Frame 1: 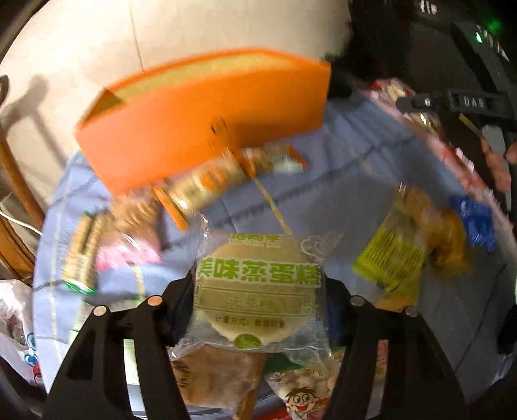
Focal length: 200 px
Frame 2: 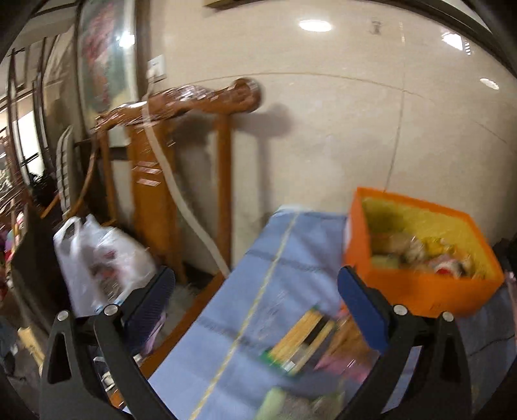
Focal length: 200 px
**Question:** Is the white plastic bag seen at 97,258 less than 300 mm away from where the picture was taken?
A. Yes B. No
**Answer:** B. No

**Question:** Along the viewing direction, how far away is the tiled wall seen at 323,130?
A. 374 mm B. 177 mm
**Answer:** A. 374 mm

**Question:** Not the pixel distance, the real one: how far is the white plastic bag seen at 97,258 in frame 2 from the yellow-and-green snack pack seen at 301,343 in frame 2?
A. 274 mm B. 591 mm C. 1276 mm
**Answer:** B. 591 mm

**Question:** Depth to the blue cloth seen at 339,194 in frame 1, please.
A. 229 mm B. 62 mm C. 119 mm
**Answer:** A. 229 mm

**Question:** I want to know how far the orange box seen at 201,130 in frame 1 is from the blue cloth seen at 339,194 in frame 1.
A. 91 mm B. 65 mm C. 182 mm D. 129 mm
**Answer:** C. 182 mm

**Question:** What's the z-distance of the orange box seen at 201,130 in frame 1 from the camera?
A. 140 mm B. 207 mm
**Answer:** B. 207 mm

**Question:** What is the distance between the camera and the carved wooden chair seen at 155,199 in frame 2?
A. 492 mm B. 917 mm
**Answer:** A. 492 mm

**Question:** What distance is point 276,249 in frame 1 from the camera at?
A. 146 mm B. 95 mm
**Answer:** B. 95 mm

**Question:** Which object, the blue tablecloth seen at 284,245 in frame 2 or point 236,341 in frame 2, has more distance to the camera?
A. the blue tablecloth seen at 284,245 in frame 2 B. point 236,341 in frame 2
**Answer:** A. the blue tablecloth seen at 284,245 in frame 2

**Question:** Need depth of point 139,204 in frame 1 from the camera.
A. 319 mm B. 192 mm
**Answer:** B. 192 mm

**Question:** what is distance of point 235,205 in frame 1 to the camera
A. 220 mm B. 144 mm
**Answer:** A. 220 mm

